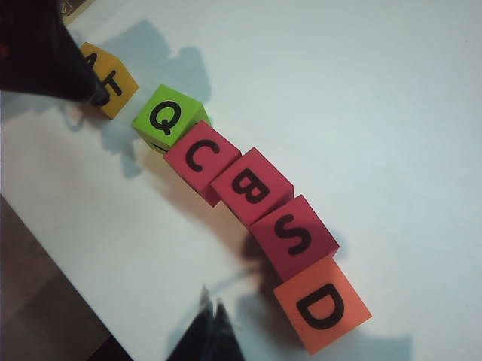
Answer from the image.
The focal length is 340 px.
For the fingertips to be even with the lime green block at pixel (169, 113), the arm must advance 9.7 inches.
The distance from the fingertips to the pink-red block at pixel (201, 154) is 8.6 inches.
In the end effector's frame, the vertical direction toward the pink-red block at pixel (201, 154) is down.
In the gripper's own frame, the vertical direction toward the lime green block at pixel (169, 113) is down.
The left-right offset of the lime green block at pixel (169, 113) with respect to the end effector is 2.7 inches to the left.
